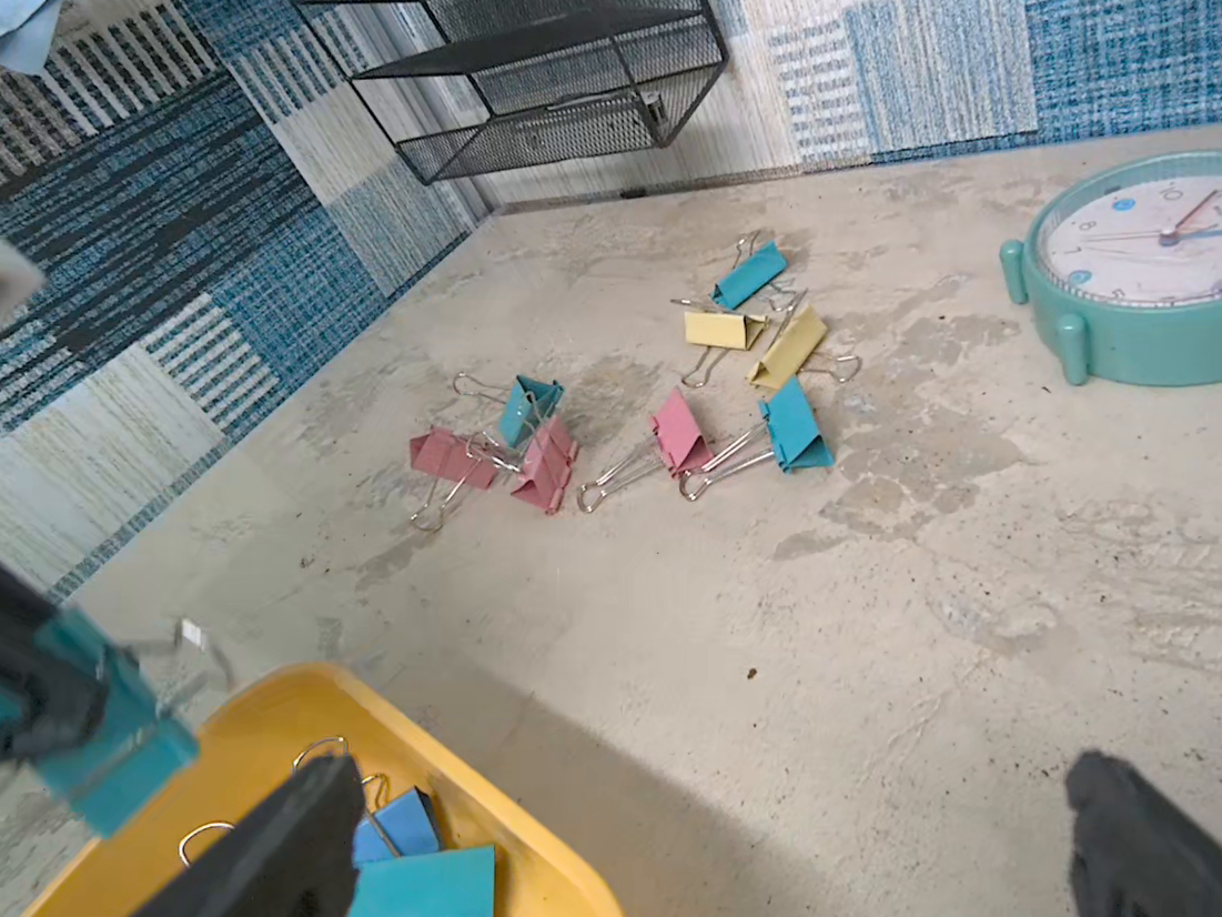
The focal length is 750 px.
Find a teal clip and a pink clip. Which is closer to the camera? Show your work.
Teal clip: at (765, 263), depth ≈ 52.1 cm
Pink clip: at (551, 453), depth ≈ 44.3 cm
Compare the depths: 44.3 < 52.1
Closer to the camera: pink clip
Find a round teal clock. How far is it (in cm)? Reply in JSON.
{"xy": [1172, 268], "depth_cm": 33.4}
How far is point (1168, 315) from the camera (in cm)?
31.5
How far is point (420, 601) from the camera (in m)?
0.42
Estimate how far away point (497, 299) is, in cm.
69.8
